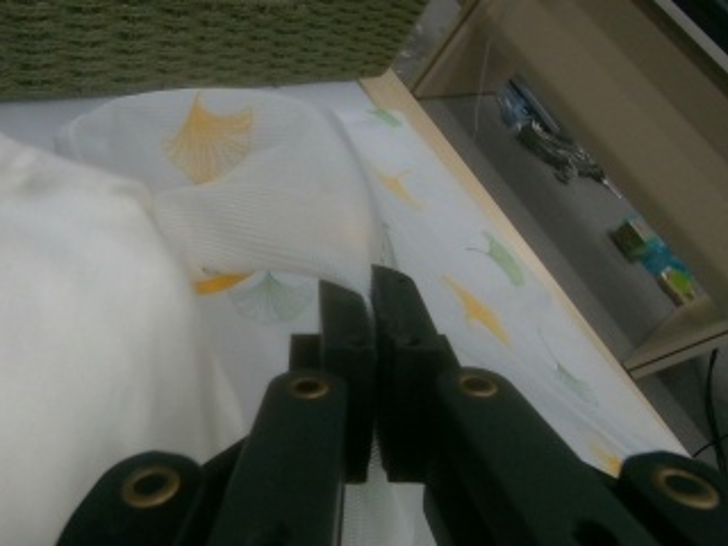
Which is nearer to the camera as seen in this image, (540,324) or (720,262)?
(540,324)

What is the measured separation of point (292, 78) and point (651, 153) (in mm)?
1370

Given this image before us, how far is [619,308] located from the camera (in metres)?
1.906

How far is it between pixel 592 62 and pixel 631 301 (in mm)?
923

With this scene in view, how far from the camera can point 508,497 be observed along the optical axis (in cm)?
5.3

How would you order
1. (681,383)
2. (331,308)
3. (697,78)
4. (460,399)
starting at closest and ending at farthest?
(460,399) → (331,308) → (697,78) → (681,383)

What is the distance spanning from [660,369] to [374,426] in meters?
1.988

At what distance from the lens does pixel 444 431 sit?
70mm

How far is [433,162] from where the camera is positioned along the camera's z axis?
45.4 cm

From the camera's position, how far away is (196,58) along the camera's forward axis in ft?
1.081

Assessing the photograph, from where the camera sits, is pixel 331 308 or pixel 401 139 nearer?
pixel 331 308

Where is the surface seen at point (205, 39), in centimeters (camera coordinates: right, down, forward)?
(-10.7, -15.7, 32.3)

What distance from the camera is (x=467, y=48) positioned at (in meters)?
1.793

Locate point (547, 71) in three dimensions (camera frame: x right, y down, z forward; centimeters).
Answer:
(56.8, -63.0, 160.3)

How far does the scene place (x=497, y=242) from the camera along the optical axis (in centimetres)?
44.0

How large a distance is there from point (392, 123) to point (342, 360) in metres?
0.401

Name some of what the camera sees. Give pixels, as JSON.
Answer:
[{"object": "cover", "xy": [267, 214]}]

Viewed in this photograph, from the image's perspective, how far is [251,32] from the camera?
34.1 cm
